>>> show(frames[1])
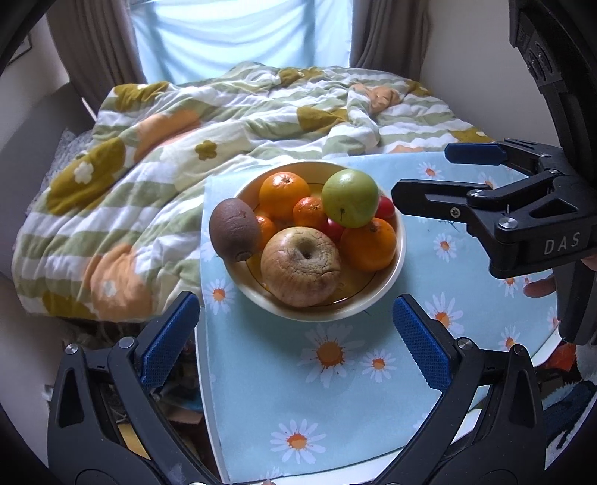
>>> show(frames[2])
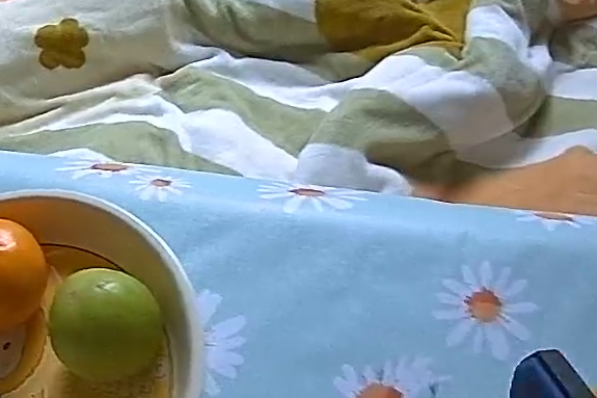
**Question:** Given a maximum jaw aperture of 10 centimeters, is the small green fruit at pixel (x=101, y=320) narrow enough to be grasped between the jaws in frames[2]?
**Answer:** Yep.

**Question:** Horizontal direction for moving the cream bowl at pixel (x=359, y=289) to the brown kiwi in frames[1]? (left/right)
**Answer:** Left.

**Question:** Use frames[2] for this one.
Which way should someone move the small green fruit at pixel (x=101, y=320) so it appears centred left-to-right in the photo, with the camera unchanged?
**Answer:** Right.

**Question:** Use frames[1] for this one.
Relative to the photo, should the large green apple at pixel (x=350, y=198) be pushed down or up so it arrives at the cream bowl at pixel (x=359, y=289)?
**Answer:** Down.

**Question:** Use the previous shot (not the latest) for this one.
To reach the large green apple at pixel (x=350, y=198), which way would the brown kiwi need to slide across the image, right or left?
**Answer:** Right.

